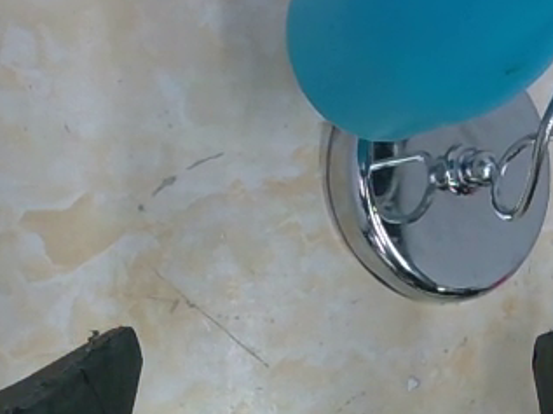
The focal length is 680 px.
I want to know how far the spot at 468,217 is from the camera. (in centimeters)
37 centimeters.

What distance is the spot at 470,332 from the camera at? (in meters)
0.39 meters.

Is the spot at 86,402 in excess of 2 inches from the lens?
Yes.

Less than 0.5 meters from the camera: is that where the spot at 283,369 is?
Yes.

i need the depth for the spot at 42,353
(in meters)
0.29 meters.

